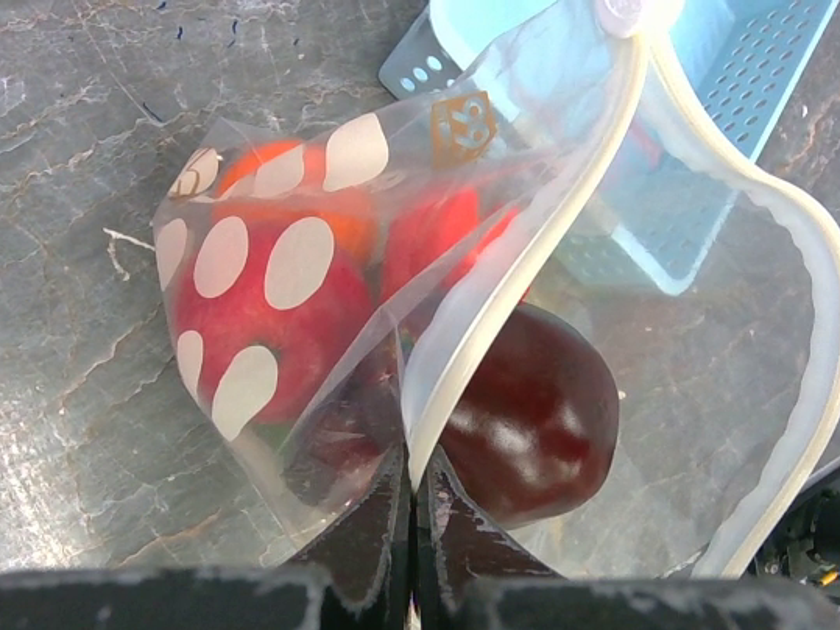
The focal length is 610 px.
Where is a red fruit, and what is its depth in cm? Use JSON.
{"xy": [295, 304], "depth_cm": 19.1}
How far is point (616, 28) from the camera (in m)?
0.116
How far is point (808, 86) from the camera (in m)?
0.531
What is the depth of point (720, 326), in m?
0.487
